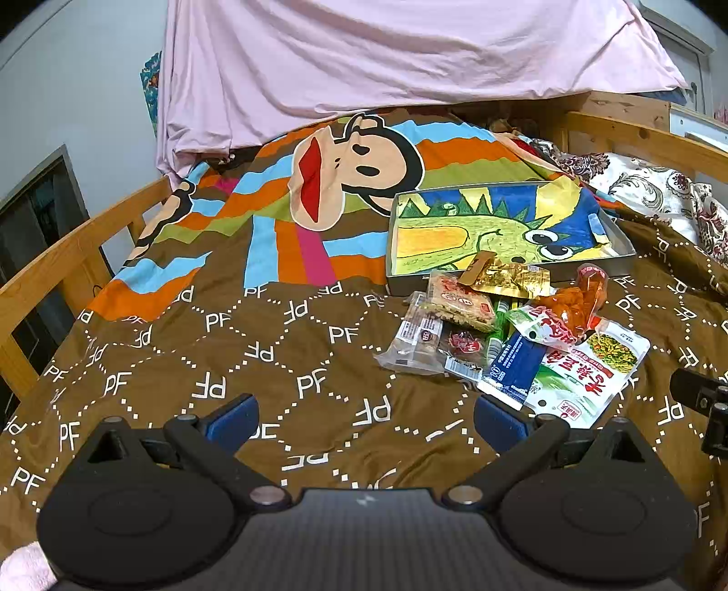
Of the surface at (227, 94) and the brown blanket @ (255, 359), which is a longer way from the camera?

the surface at (227, 94)

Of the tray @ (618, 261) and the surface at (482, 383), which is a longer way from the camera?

the tray @ (618, 261)

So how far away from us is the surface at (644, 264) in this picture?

Its depth is about 35.7 centimetres.

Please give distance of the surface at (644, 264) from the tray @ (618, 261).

Just about 6.0 centimetres.

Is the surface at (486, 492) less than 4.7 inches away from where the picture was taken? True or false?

true

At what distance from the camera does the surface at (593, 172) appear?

Approximately 55.3 centimetres.

